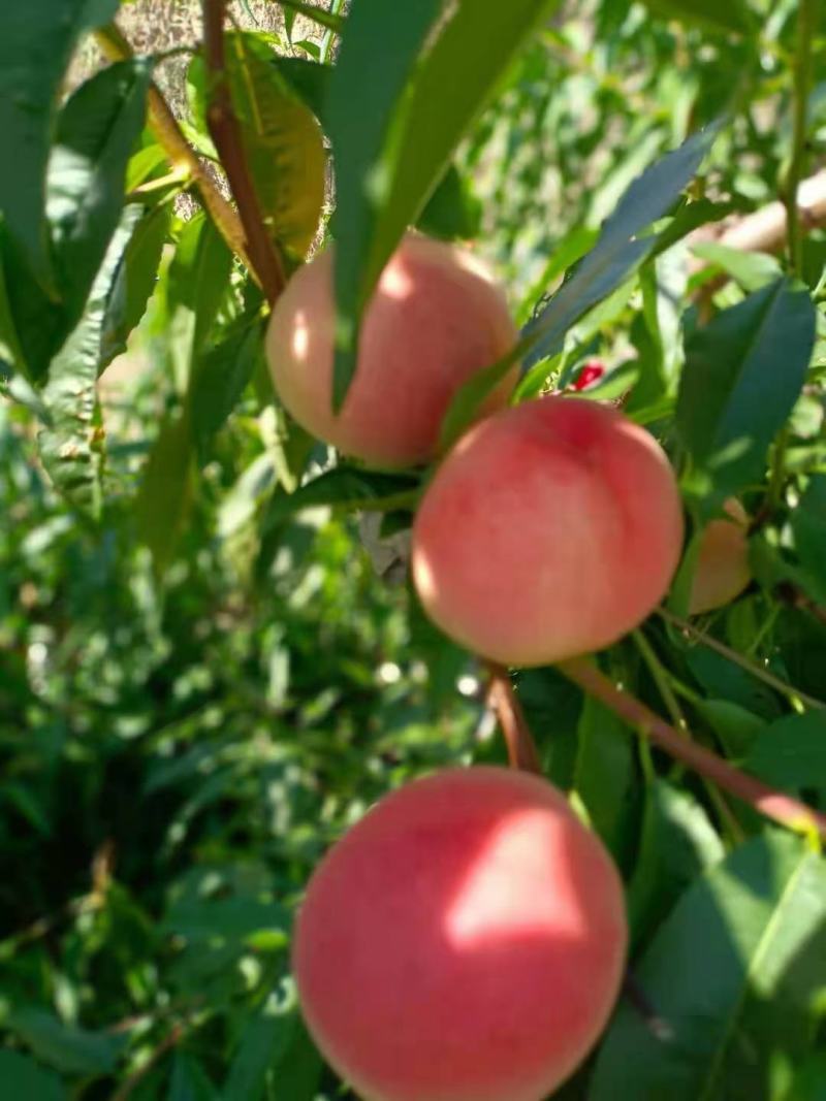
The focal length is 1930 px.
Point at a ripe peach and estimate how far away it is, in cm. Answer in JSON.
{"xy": [546, 532], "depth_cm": 45.2}
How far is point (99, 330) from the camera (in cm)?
58.2
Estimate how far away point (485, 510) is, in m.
0.450
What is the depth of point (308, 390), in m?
0.490
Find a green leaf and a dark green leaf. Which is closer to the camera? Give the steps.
Green leaf: at (81, 390), depth: about 58.0 cm
Dark green leaf: at (93, 173), depth: about 49.9 cm
Depths: 49.9 < 58.0
Closer: dark green leaf
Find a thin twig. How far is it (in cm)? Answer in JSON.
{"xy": [181, 149], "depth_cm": 56.5}
